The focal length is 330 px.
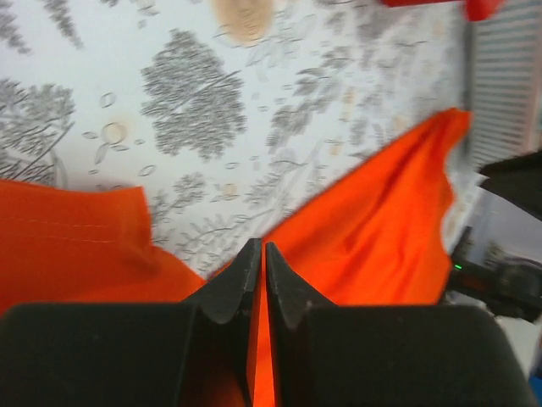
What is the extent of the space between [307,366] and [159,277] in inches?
5.71

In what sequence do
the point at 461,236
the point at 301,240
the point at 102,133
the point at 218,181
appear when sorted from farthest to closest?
the point at 461,236
the point at 301,240
the point at 218,181
the point at 102,133

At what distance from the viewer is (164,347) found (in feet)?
0.101

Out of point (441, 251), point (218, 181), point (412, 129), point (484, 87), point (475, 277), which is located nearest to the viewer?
point (218, 181)

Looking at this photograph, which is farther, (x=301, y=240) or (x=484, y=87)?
(x=484, y=87)

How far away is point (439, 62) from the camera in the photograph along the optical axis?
14.42 inches

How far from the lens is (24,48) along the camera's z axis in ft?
0.376

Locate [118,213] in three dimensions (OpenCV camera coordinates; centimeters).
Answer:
(-6.2, 0.3, 14.1)

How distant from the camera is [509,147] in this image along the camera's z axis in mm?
457

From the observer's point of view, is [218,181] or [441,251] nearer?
[218,181]

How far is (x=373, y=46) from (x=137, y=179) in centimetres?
21.9

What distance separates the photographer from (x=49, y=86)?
12.2cm

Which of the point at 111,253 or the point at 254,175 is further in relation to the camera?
the point at 254,175

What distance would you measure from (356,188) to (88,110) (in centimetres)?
21.7

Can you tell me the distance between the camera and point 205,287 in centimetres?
9.0

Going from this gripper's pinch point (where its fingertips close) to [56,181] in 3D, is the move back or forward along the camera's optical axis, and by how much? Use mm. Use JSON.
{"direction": "back", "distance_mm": 18}

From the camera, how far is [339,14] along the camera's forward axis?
0.228 metres

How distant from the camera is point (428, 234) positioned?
40.9 cm

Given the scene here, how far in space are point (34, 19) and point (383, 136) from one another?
27.7 centimetres

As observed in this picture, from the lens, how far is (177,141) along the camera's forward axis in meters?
0.165

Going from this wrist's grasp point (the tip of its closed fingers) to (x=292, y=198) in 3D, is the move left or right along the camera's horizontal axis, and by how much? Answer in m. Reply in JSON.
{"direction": "right", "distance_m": 0.022}

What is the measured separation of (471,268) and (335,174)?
18.16 inches

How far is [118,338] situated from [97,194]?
11.8 centimetres

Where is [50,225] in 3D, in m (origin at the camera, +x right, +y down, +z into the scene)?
(-0.083, 0.007, 0.127)

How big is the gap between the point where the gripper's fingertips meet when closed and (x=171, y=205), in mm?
54

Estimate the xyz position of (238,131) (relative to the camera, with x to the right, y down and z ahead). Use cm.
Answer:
(-1.5, -4.3, 19.0)

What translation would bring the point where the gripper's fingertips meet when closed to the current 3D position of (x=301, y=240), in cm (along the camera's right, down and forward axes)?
(2.9, 0.7, 9.8)
